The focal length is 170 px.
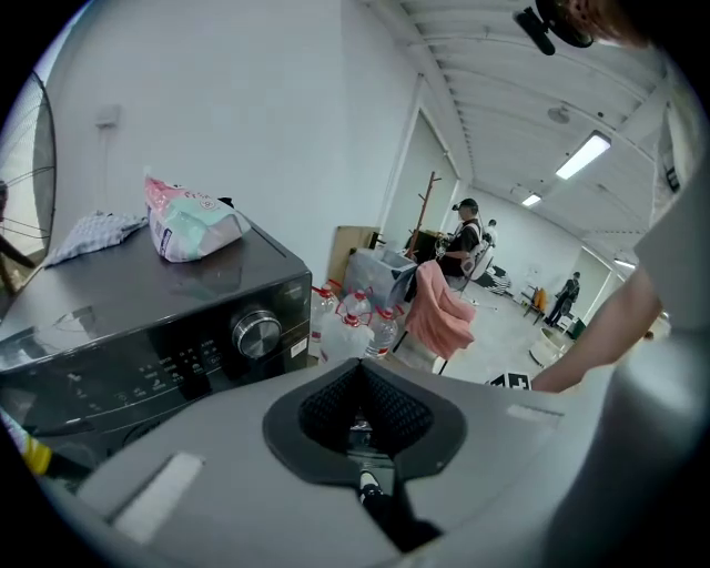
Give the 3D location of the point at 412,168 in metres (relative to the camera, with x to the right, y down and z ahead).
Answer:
(0.693, -1.442, 1.860)

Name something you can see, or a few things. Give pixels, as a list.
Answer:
- washing machine (155, 334)

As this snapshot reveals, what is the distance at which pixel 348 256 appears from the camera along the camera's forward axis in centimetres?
148.0

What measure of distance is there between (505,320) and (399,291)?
9.597ft

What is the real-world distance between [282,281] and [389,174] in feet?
5.339

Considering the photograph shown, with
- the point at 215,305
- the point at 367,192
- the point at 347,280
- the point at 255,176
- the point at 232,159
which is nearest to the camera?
the point at 215,305

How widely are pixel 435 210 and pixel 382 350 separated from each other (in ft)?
10.843

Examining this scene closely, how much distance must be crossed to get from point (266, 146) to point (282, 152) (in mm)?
87

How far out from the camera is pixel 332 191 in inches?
41.11

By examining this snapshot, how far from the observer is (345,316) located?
83.8cm

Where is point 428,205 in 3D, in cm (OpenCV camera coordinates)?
(133.6, -140.9, 287.8)

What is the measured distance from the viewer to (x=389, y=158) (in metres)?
1.303

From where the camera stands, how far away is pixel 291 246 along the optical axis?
1.009 metres

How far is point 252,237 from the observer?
30.2 cm

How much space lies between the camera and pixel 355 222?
1386 millimetres

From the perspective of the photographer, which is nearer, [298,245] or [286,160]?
[286,160]

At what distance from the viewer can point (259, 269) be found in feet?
0.711

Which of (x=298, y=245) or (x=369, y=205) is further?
(x=369, y=205)
